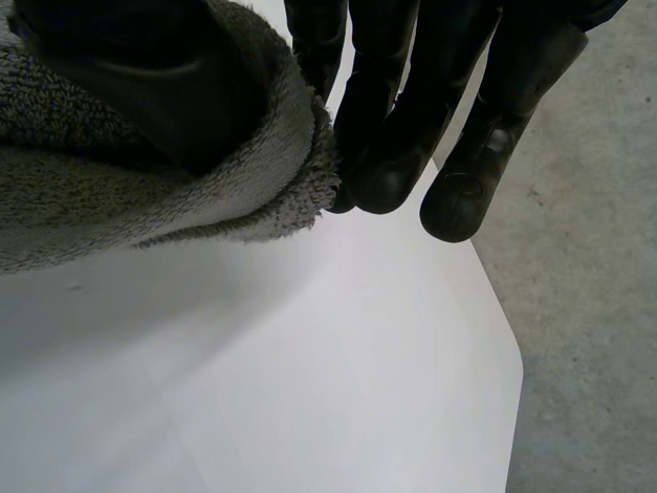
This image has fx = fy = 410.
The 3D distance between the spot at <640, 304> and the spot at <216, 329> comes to fifty-nine centimetres.
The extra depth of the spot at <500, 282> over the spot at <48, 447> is fifty centimetres.
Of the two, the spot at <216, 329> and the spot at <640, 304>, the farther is the spot at <640, 304>.
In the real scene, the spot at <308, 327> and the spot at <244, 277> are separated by six centimetres, point to point.
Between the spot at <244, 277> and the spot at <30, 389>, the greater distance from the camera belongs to the spot at <244, 277>.
